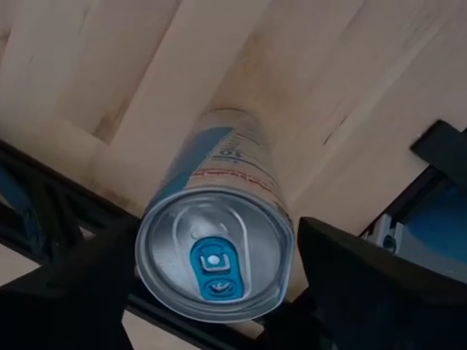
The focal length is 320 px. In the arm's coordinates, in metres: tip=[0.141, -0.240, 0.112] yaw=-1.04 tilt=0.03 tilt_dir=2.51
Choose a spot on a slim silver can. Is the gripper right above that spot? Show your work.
Slim silver can: pixel (215, 238)
Where the gripper would land: (224, 233)
Gap right in the picture ≈ -0.004 m
Gap up in the picture ≈ 0.005 m
Picture right, in the arm's axes = (cos(yaw), sin(yaw)) = (cos(-1.04), sin(-1.04)) = (0.506, -0.862)
Picture up, in the arm's axes = (-sin(yaw), cos(yaw)) = (0.862, 0.506)
Move = gap right * picture right + gap up * picture up = -0.004 * (0.506, -0.862) + 0.005 * (0.862, 0.506) = (0.002, 0.006) m
Goal = tip + move = (0.141, -0.240) + (0.002, 0.006) = (0.143, -0.234) m
Length of the move = sqrt(0.002^2 + 0.006^2) = 0.006 m
Lined up (within 0.02 m)? 0.006 < 0.02, so yes
